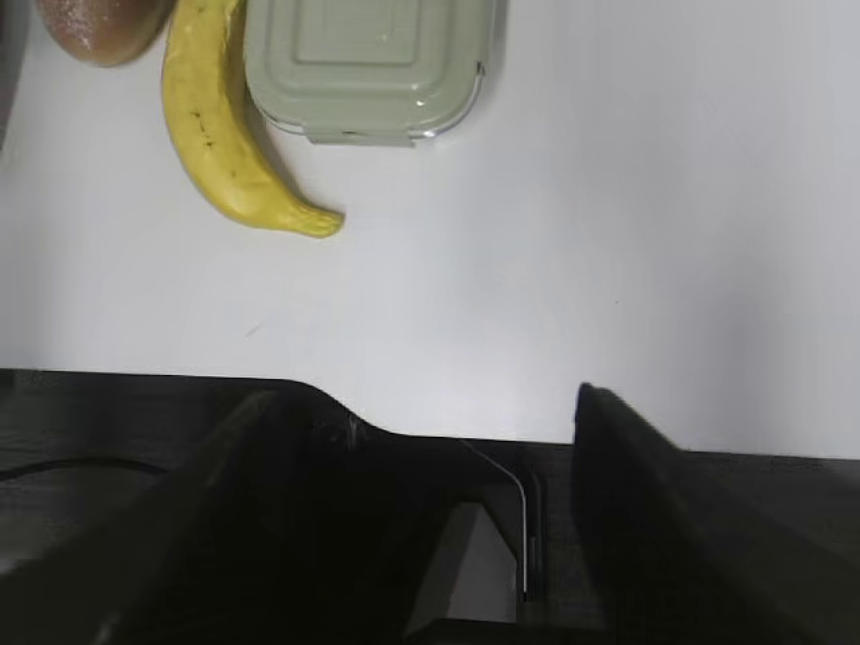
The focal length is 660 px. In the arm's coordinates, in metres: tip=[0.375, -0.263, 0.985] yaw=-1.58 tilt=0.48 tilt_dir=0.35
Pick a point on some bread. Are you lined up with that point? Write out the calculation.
Bread: at (102, 32)
Going straight down, the gripper lands at: (494, 359)
Offset right in the image ~ -0.187 m
Offset up in the image ~ 0.160 m
Image right, in the arm's axes = (cos(yaw), sin(yaw)) = (cos(-1.58), sin(-1.58)) = (-0.009, -1.000)
Image up, in the arm's axes = (-sin(yaw), cos(yaw)) = (1.000, -0.009)
Move = offset right * image right + offset up * image up = -0.187 * (-0.009, -1.000) + 0.160 * (1.000, -0.009) = (0.162, 0.186) m
New position = tip + move = (0.375, -0.263) + (0.162, 0.186) = (0.537, -0.077) m
Length of the move = sqrt(0.162**2 + 0.186**2) = 0.247 m
Lined up (within 0.02 m)? 0.247 >= 0.02, so no
